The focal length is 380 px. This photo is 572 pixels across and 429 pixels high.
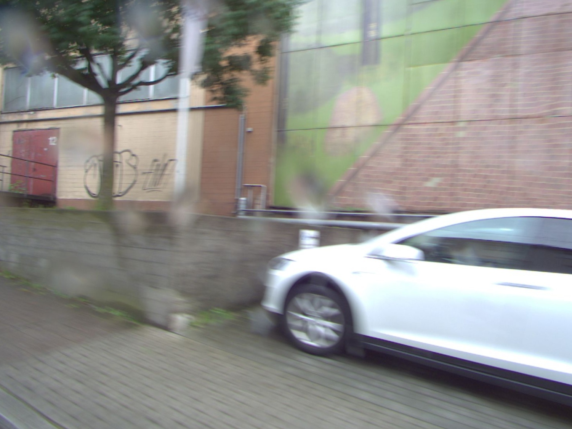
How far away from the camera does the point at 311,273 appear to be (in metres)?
3.92

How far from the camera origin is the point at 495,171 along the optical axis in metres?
9.50

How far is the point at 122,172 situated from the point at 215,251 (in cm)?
980

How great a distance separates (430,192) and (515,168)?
199cm

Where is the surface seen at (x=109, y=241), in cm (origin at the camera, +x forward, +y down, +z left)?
(474, 34, 225)

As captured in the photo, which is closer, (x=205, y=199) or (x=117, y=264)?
(x=117, y=264)

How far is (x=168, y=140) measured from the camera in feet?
41.0

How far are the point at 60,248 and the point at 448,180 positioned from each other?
8819 millimetres

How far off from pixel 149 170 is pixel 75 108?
13.8ft

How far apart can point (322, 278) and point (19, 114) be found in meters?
16.4

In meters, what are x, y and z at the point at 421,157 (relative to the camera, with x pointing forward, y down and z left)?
(10.11, -1.45, -3.59)

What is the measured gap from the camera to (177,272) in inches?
164

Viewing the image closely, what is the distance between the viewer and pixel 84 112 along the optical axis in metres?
13.8

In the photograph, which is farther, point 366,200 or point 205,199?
point 205,199

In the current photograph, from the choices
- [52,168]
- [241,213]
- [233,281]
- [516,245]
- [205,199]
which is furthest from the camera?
[52,168]

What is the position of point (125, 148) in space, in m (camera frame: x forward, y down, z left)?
(13.05, -2.23, 5.60)

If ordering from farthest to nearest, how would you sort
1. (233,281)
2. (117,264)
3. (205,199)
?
1. (205,199)
2. (233,281)
3. (117,264)

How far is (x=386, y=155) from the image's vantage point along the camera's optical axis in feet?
34.2

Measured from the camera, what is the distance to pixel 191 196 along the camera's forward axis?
12.1m

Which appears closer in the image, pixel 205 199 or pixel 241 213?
pixel 241 213

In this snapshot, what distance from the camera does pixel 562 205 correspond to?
29.6 feet

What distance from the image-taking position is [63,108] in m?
14.2

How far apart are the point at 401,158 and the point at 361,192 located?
135 centimetres
